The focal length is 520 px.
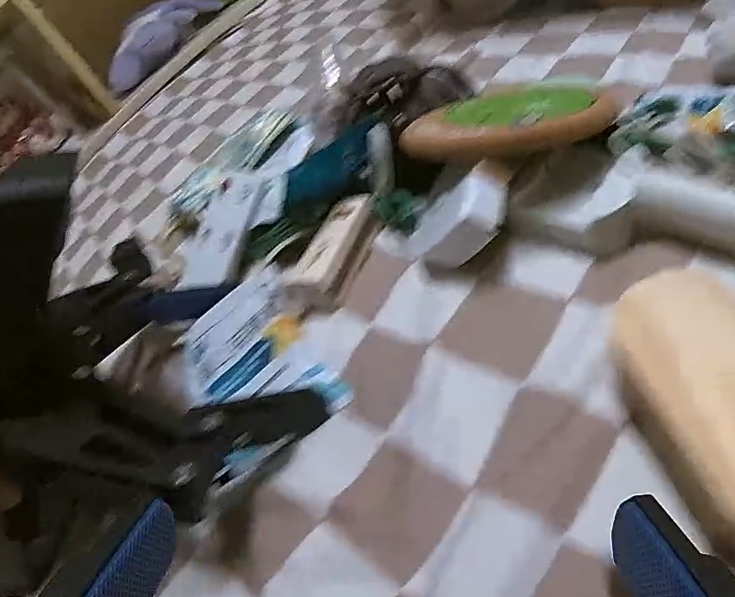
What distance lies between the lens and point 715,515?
100 mm

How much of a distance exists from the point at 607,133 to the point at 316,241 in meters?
0.141

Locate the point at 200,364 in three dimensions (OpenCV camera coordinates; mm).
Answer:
(-81, 31, 242)

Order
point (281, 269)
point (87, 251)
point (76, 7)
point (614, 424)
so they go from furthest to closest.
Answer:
point (76, 7) → point (87, 251) → point (281, 269) → point (614, 424)

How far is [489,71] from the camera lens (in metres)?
0.327

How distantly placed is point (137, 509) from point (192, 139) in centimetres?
44.7

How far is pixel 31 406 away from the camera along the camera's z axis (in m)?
0.147

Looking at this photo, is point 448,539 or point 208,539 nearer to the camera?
point 448,539

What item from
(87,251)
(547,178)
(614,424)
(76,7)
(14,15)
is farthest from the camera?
(76,7)

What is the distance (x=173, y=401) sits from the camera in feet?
0.801

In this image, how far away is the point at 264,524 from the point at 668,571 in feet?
0.466

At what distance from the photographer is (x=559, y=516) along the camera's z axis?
0.130m

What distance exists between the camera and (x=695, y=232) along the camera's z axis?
15.8 centimetres

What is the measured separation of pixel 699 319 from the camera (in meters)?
0.123

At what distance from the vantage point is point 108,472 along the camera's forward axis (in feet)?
0.477

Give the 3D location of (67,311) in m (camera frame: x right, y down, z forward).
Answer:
(-0.146, 0.003, 0.223)

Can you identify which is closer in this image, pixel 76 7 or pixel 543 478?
pixel 543 478

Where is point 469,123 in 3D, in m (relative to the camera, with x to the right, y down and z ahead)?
(0.041, -0.073, 0.204)

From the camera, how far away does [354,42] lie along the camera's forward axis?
470 mm

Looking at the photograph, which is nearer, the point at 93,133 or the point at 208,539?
the point at 208,539

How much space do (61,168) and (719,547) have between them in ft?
0.729

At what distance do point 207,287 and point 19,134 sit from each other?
2.063ft

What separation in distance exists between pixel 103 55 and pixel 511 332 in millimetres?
903
